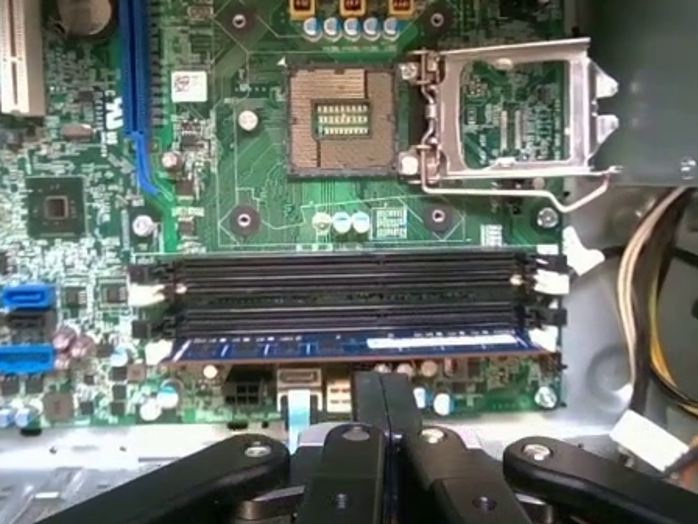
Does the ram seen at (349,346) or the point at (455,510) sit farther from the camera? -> The ram seen at (349,346).
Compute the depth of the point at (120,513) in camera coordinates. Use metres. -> 0.092 metres.
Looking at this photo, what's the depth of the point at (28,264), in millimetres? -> 234 millimetres.
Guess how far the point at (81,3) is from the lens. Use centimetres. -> 21.7 centimetres.
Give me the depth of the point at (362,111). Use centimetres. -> 23.2 centimetres.
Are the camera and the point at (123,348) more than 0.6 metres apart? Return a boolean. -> False
